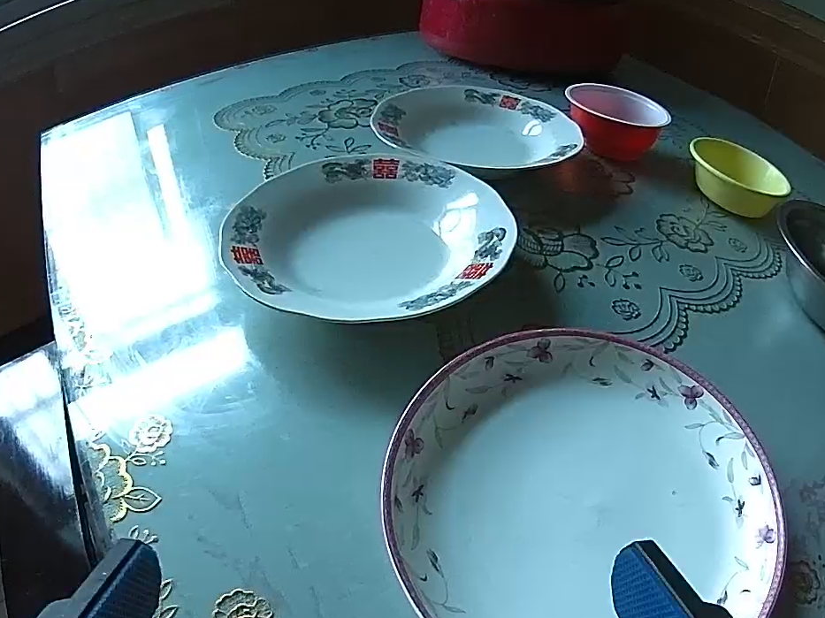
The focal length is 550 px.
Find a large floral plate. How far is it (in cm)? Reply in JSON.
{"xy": [342, 238], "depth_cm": 38.7}
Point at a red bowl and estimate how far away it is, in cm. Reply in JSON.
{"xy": [622, 122], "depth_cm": 44.8}
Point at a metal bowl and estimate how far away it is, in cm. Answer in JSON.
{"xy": [823, 258], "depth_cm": 37.6}
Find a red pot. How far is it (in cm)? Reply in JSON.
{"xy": [529, 15], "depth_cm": 59.5}
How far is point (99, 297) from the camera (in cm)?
37.5
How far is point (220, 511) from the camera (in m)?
0.26
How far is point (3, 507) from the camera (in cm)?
61.3
